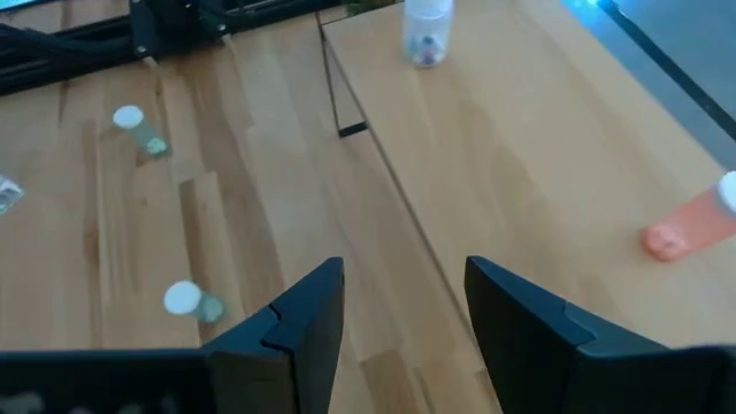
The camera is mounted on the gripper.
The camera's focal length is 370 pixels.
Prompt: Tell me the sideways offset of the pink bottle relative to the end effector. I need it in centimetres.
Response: right 15.2

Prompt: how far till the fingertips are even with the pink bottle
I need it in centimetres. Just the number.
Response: 8.1

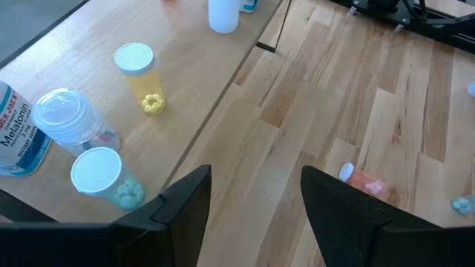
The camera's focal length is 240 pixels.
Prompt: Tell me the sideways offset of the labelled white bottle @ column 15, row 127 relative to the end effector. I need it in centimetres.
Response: left 16.1

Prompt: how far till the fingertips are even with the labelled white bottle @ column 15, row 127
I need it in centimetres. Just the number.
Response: 5.5

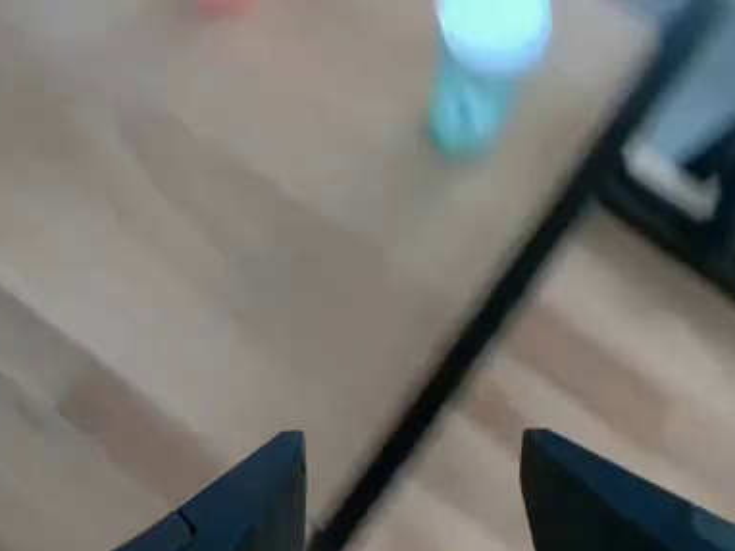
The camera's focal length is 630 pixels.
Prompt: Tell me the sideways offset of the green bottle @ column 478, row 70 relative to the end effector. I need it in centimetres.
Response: right 1.6

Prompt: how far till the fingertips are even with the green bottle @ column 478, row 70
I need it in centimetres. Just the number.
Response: 6.6

